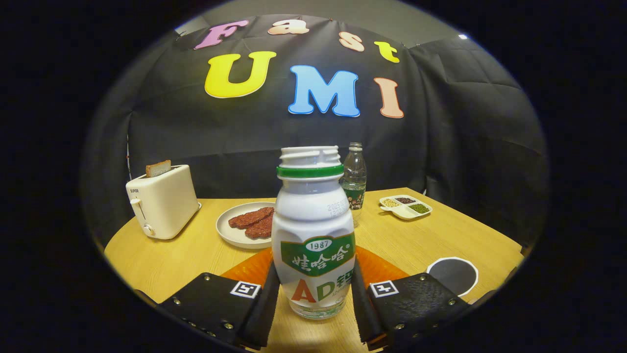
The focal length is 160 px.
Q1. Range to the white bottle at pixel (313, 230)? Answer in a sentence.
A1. The estimated depth of the white bottle at pixel (313, 230) from the camera is 0.081 metres.

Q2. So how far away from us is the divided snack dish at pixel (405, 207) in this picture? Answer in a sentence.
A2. Relative to the camera, the divided snack dish at pixel (405, 207) sits at a depth of 0.414 metres.

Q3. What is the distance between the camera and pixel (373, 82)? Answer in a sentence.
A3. From the viewpoint of this photo, pixel (373, 82) is 0.649 metres away.

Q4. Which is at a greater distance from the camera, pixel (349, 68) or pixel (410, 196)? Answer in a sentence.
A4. Of pixel (349, 68) and pixel (410, 196), the one sitting further away is pixel (349, 68).

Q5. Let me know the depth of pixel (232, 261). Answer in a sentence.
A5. Pixel (232, 261) is at a depth of 0.211 metres.

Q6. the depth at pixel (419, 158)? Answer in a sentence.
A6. Pixel (419, 158) lies at roughly 0.840 metres from the camera.

